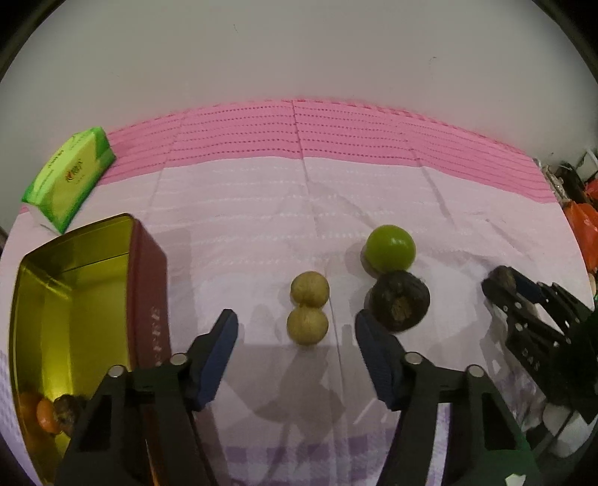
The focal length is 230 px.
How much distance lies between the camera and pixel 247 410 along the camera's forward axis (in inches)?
4.49

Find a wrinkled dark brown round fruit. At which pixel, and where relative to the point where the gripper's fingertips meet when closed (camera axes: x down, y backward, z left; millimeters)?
(398, 300), offset (-6, 2, -62)

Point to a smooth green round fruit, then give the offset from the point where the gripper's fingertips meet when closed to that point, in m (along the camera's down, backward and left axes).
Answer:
(390, 248), offset (-0.038, -0.011, -0.060)

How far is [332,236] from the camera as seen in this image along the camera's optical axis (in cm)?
17.8

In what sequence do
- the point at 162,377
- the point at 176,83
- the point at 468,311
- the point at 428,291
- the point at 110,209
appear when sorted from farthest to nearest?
the point at 176,83, the point at 110,209, the point at 468,311, the point at 428,291, the point at 162,377

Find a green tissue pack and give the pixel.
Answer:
(67, 175)

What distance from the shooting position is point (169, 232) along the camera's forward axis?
17.3 centimetres

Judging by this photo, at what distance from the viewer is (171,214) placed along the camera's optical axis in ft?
0.597

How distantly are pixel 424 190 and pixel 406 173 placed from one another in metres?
0.029

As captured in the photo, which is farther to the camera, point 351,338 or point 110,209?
point 110,209

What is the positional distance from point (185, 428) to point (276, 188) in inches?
7.43

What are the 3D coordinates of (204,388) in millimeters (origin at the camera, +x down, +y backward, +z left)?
(48, -66, 33)

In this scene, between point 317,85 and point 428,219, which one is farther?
point 317,85

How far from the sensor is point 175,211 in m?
0.183

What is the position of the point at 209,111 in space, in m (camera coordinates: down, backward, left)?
(-0.202, -0.268, 0.126)

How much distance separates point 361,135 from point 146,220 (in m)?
0.257

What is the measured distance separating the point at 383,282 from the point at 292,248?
71mm

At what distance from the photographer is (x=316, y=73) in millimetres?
253

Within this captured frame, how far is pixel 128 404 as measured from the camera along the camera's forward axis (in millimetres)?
50

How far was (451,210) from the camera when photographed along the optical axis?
0.198m
